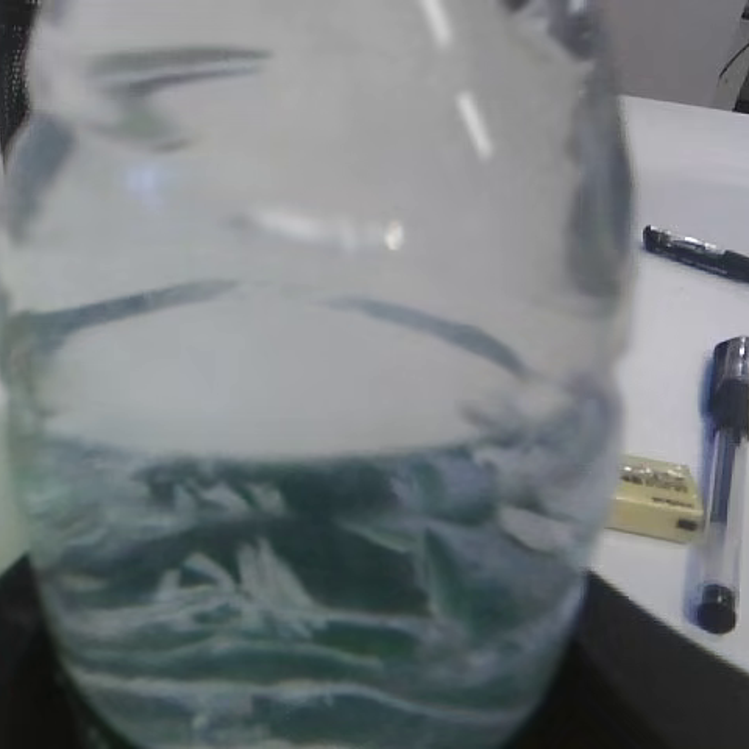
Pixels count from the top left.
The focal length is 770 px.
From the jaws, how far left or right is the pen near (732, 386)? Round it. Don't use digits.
Right by six inches
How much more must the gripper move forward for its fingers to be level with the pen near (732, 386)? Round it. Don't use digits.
Six inches
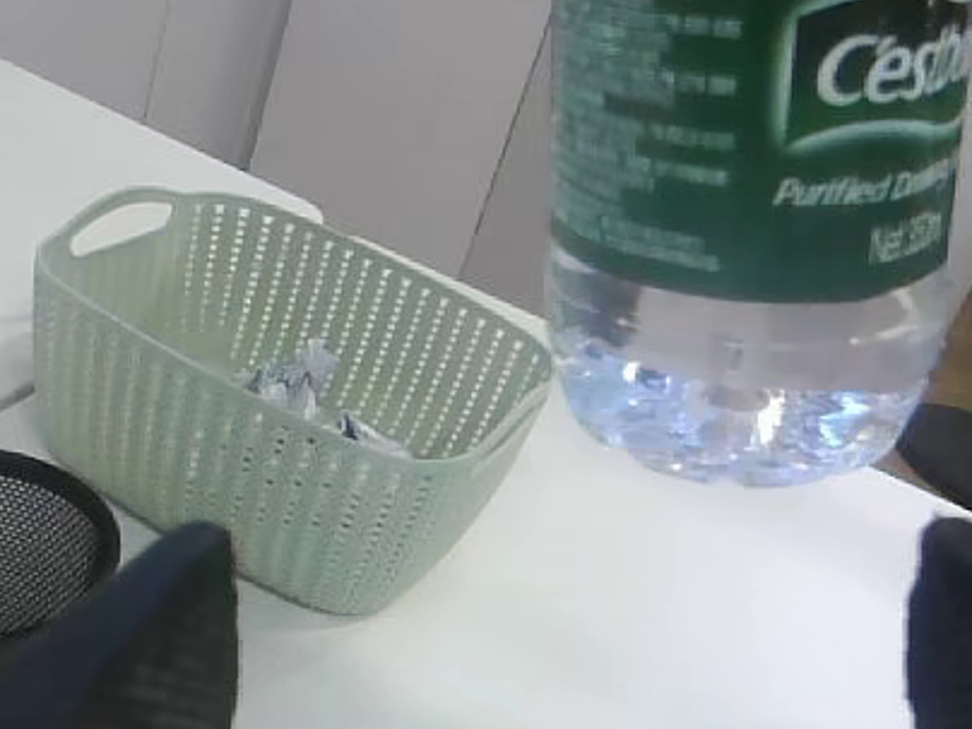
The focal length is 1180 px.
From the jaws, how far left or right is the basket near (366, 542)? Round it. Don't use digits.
Left by three inches
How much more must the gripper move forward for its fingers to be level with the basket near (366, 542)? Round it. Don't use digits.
Twelve inches
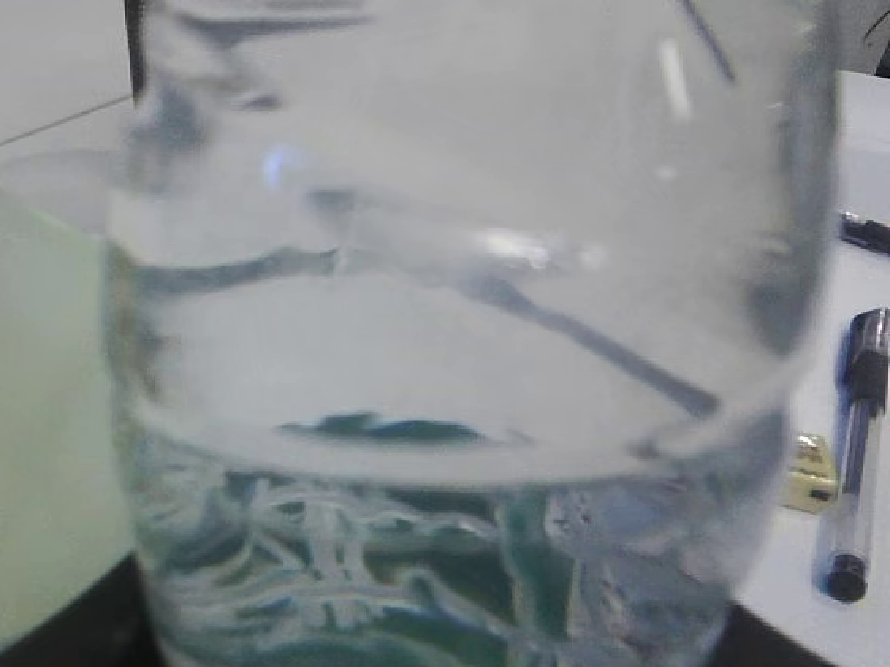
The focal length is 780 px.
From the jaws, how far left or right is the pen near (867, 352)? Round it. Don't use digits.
Right by six inches
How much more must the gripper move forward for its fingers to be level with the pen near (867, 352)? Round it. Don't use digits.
Six inches
